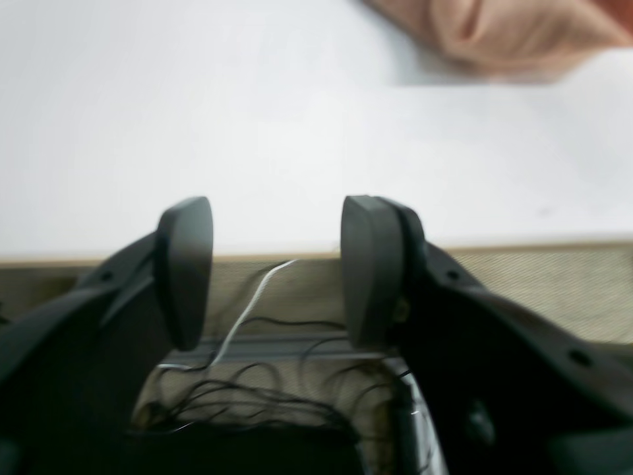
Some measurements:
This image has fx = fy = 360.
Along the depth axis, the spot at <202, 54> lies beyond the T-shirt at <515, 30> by 3.5 cm.
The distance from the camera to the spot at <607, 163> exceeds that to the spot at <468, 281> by 9.1 cm.
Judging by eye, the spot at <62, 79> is 18.9 cm from the camera.
